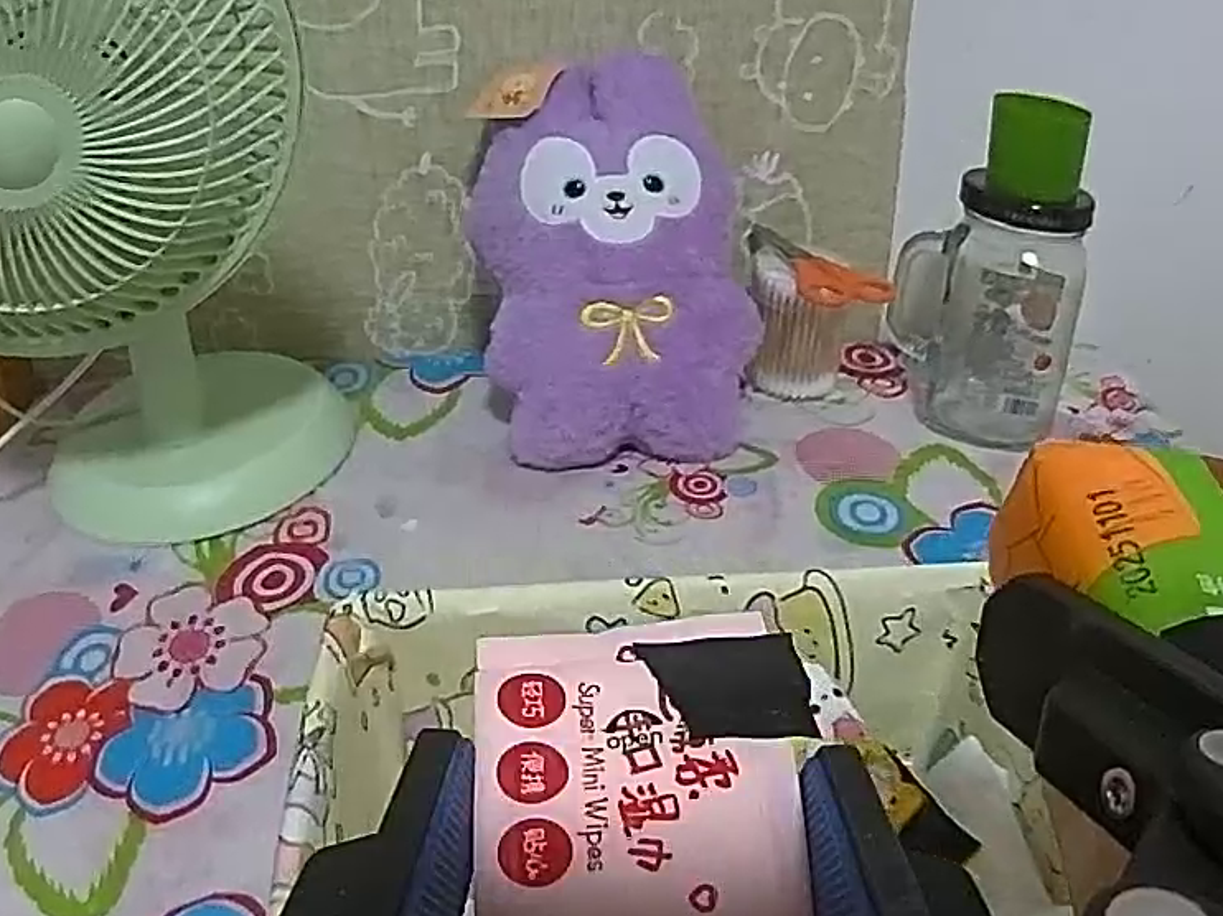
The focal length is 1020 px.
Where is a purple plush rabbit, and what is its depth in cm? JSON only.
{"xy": [623, 336], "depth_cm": 48.3}
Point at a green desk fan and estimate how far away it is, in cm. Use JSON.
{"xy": [46, 61], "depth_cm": 29.2}
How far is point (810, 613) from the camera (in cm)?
28.4
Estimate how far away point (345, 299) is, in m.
0.59
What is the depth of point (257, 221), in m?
0.38
